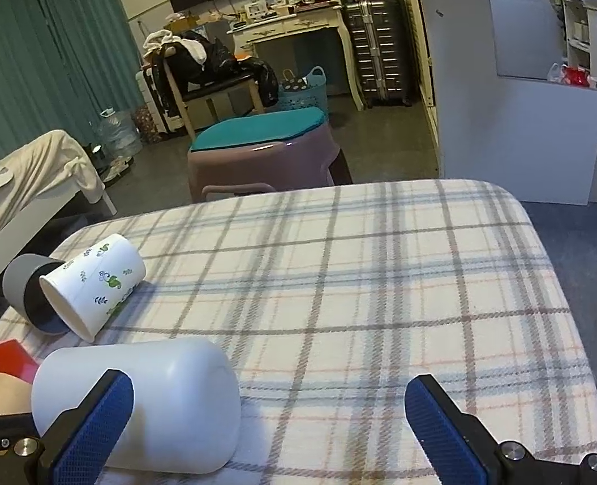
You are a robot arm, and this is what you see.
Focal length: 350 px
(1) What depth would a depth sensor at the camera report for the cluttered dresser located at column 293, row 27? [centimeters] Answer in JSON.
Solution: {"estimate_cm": 188.5}
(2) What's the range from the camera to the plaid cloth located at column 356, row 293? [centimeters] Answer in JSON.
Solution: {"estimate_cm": 23.6}
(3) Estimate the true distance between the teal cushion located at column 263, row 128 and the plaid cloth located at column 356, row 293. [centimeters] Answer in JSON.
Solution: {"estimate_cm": 57.9}
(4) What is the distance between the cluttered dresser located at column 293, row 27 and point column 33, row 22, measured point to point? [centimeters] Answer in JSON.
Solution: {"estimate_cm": 275.9}
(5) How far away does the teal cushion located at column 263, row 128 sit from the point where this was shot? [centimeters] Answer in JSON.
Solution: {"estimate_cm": 72.8}
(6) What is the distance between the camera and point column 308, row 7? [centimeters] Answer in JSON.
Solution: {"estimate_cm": 178.5}
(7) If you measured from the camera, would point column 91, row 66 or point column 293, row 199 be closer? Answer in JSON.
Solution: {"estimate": "point column 293, row 199"}
